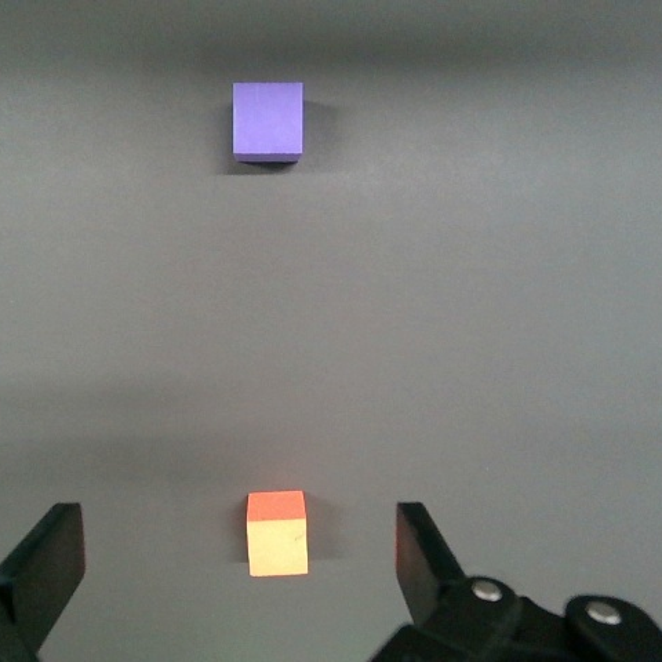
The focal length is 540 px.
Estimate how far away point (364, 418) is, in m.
0.581
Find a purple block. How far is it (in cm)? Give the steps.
Position in the image: (268, 109)
Endpoints: (268, 83), (268, 162)
Size in pixels = 162 - 83 = 79 px
Real size: about 6.7 cm
Distance from the camera = focal length * real size / size in pixels = 540 * 6.7 / 79 = 45.8 cm
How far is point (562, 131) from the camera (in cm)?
52.4
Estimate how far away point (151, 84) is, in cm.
51.9
